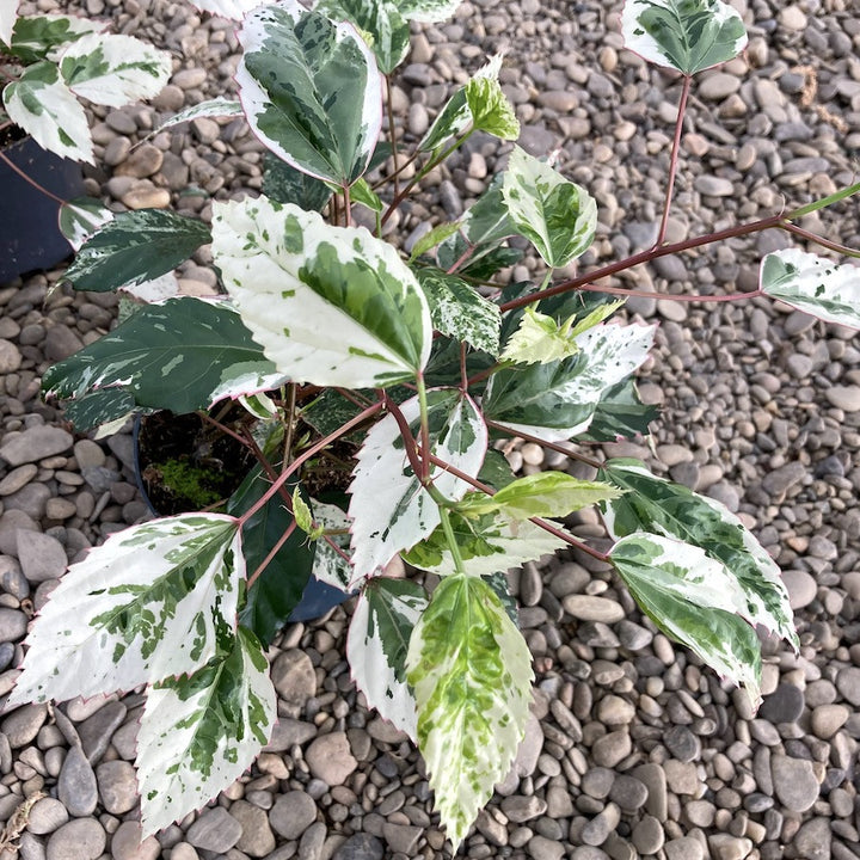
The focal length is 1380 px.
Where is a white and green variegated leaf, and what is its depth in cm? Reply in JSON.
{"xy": [468, 695], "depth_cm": 47.8}
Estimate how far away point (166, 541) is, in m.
0.542
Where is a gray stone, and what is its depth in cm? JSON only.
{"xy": [78, 784], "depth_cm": 72.5}
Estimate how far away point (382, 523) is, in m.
0.553
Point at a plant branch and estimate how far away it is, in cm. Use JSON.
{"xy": [674, 160], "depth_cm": 60.7}
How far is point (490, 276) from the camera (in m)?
0.729
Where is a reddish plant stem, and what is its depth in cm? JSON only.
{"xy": [645, 258], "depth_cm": 57.3}
